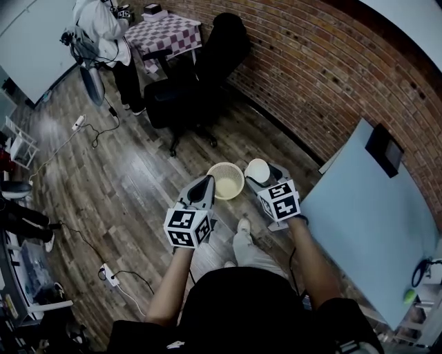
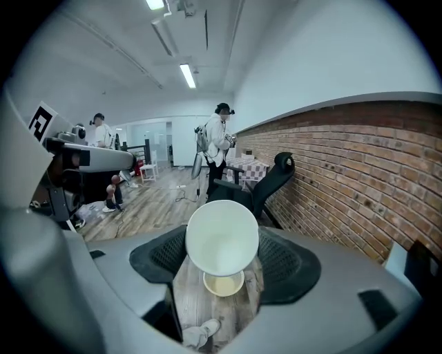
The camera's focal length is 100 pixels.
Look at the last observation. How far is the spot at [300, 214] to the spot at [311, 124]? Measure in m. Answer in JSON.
{"answer_m": 0.86}

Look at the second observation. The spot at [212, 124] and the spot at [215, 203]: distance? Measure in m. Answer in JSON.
{"answer_m": 1.40}

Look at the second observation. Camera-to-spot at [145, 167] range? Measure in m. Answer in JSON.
{"answer_m": 2.51}

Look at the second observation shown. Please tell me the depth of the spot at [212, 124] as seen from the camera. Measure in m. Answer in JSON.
{"answer_m": 1.29}

